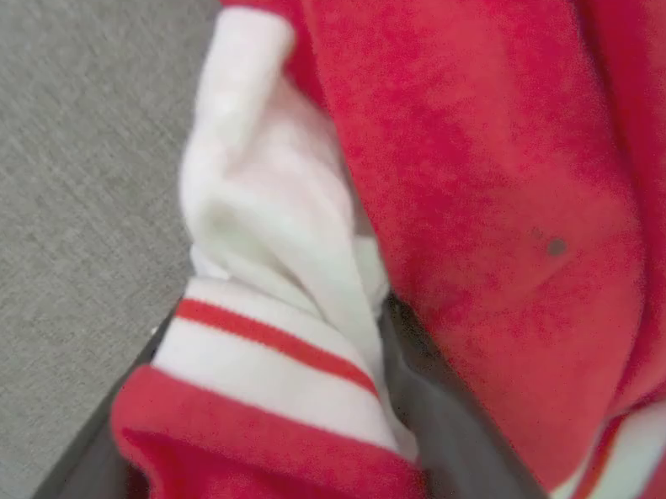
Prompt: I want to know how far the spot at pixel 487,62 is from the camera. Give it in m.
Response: 0.078 m

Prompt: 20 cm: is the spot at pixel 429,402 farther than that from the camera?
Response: No

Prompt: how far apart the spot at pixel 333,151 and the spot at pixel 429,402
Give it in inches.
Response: 2.0 in

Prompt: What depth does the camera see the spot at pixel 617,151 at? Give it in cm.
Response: 8.8 cm

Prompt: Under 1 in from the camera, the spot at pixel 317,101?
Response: No

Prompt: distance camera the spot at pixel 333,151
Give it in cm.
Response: 8.4 cm

